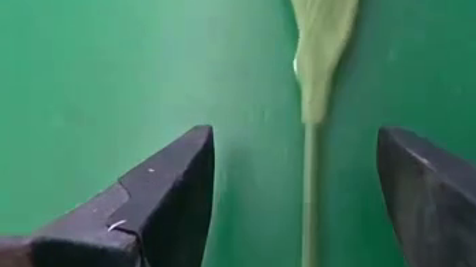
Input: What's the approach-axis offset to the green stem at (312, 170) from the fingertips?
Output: Something like 10 millimeters.
